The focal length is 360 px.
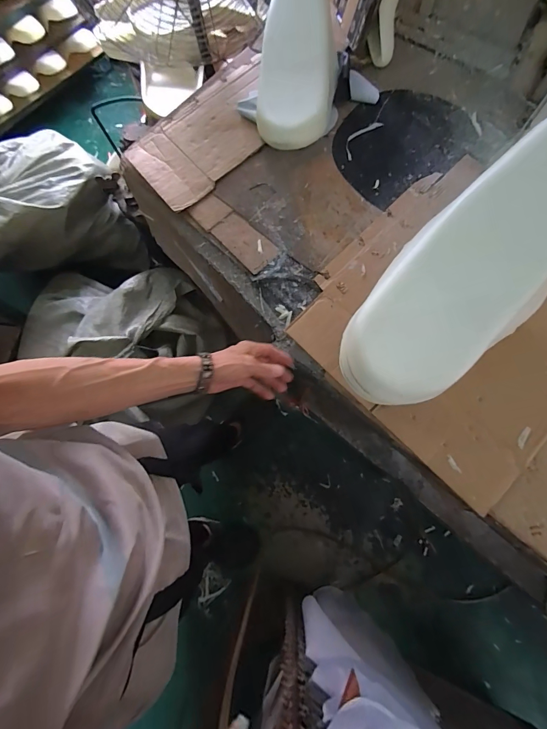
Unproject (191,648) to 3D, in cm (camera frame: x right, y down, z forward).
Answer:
(-24.9, 84.9, 123.4)

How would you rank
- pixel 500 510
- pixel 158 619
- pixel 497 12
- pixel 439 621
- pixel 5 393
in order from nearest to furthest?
1. pixel 5 393
2. pixel 158 619
3. pixel 500 510
4. pixel 497 12
5. pixel 439 621

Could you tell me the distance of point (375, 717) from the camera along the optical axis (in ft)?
2.098

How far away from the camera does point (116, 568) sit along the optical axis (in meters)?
0.383

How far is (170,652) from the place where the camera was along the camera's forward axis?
49.5 cm

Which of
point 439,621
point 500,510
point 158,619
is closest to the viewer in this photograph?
point 158,619

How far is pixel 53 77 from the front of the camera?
1.832m

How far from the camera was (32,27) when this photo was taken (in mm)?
1659

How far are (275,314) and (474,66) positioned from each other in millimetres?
836

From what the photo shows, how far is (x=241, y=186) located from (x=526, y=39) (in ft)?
2.511

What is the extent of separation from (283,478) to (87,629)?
1.072 m

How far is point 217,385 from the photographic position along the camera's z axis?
1.773ft

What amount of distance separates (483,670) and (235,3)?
2.287m

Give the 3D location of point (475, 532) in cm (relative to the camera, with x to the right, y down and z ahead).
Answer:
(63.0, 49.9, 117.9)

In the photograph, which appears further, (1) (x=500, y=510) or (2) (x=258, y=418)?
(2) (x=258, y=418)

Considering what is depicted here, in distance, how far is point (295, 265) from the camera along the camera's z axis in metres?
0.784

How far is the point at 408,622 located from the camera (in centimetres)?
131.6

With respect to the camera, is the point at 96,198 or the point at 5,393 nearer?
the point at 5,393

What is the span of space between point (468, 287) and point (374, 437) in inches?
33.18

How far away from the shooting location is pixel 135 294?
4.384 ft

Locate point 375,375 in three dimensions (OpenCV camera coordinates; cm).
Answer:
(14.4, 0.8, 50.9)

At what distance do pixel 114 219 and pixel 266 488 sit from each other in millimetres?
1216

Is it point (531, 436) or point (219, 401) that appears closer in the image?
point (531, 436)
